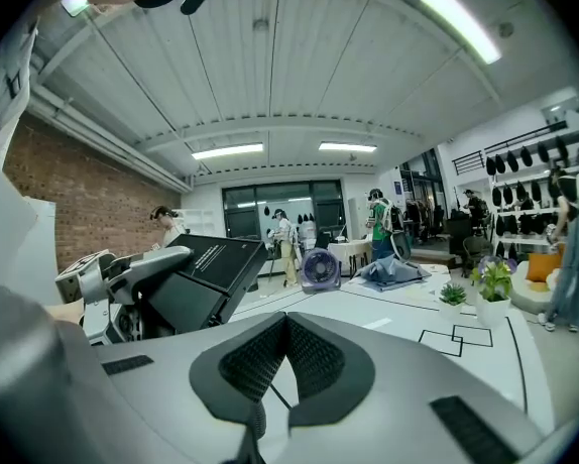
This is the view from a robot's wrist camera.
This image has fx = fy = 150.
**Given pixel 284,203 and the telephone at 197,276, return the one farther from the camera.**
Pixel 284,203

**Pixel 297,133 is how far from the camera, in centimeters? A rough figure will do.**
Approximately 265 cm

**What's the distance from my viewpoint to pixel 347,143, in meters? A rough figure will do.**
Approximately 2.53 m

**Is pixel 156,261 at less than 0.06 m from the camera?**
No

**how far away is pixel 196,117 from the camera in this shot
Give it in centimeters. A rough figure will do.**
Approximately 174 cm

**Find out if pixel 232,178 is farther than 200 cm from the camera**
Yes

